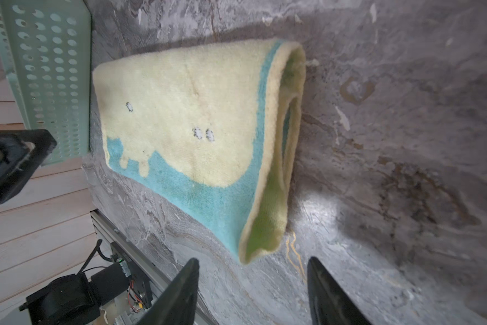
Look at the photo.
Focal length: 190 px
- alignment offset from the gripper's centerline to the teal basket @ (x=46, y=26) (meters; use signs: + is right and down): -0.258, -0.126
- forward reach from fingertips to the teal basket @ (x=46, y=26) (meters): 0.223
